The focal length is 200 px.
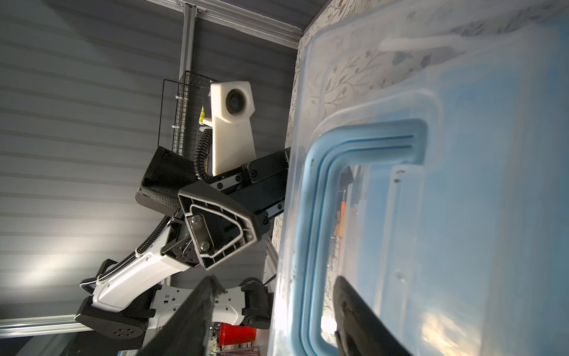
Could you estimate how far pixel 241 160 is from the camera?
0.210 meters

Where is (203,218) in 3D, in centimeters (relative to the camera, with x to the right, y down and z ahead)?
(-5.5, 3.2, 15.4)

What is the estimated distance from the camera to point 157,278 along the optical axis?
327mm

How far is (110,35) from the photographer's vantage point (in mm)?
599

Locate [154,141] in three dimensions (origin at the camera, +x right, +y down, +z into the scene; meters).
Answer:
(-0.399, -0.099, 0.666)

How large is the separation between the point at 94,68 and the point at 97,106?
105mm

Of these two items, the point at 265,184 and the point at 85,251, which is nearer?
the point at 265,184

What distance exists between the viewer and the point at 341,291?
0.274ft

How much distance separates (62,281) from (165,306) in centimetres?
51.7

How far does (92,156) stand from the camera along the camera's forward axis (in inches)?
24.56

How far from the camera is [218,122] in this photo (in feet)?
0.608

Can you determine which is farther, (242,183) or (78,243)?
(78,243)

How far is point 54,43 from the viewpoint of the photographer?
22.33 inches

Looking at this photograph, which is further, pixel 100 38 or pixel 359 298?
pixel 100 38

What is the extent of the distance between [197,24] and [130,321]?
775 millimetres

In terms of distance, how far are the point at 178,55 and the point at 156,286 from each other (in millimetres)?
632

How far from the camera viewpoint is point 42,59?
56.4 centimetres

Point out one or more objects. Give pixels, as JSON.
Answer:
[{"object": "blue handle", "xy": [320, 215]}]
